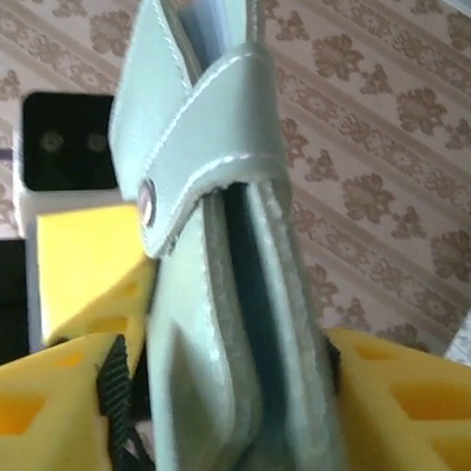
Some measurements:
For the fingers to point right at the card holder at (209, 239), the wrist-cam view says move up.
